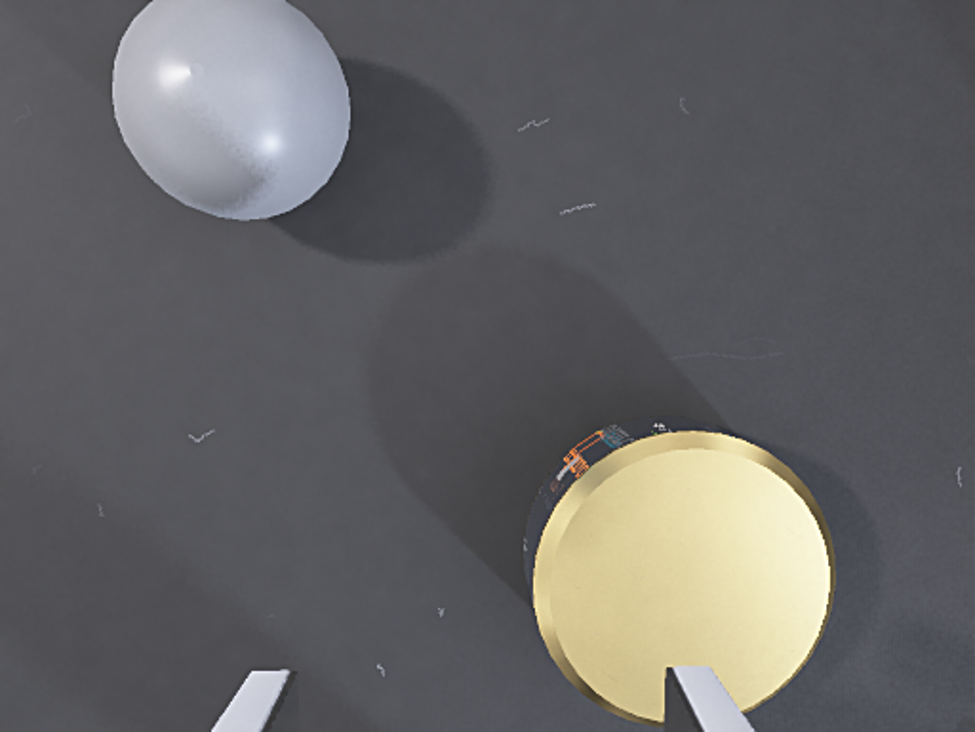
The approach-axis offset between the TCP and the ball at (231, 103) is 1.7 inches.
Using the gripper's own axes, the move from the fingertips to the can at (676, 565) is 2.1 inches to the right, 0.1 inches up and 2.5 inches forward.
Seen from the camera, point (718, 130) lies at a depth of 8.4 inches.
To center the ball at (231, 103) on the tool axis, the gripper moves 2.2 inches to the left and 4.6 inches up.
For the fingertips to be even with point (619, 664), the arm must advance 2.5 inches.
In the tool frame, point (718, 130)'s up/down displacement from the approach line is 4.9 inches up.
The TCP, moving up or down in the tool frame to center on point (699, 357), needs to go 2.1 inches up.
